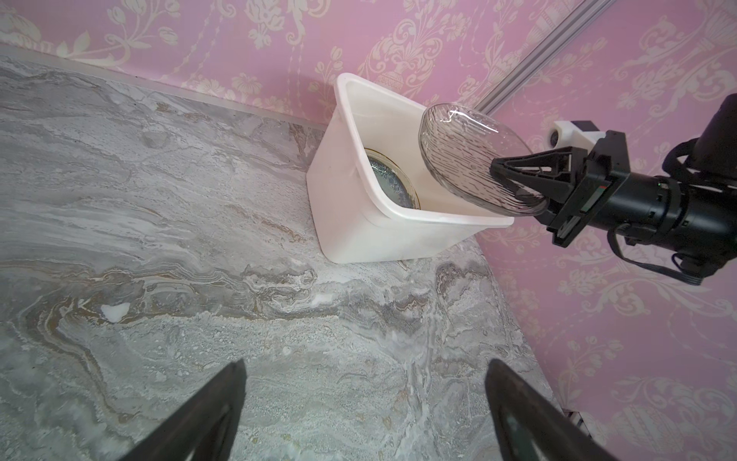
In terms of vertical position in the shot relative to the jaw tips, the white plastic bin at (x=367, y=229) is further up.
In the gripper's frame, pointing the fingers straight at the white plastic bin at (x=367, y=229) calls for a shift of 0.2in right and 2.5in down.
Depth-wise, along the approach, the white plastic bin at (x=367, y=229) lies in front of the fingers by 9.2in.
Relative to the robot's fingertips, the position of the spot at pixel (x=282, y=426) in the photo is lower.
